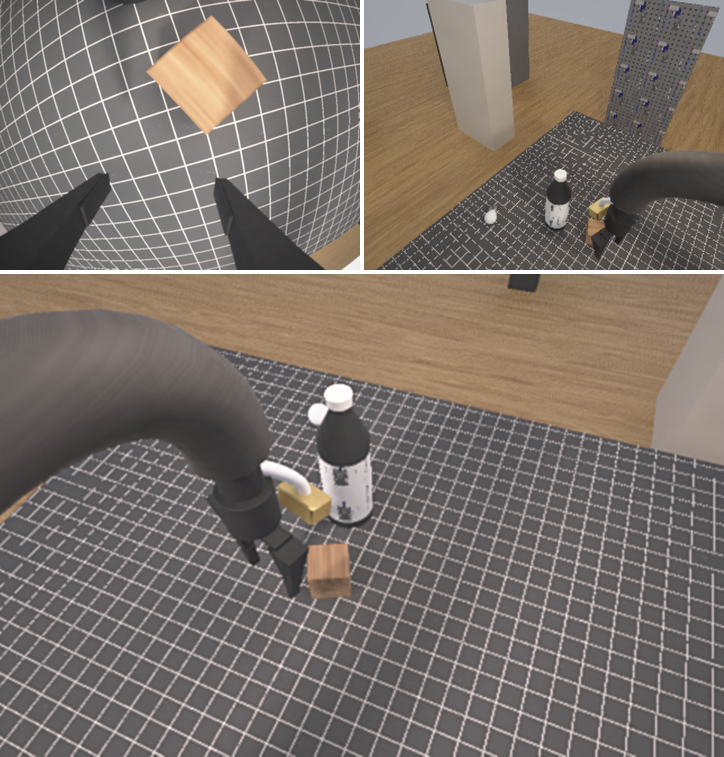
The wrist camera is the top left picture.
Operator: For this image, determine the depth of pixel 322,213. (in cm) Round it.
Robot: That's 19 centimeters.
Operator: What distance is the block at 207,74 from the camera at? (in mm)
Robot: About 91 millimeters.
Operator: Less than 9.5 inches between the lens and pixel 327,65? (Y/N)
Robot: Y
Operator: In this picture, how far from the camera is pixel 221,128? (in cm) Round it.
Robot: About 15 centimeters.
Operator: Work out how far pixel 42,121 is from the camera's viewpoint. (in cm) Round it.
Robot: Depth: 15 centimeters.
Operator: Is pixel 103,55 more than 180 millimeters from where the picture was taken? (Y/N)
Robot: N
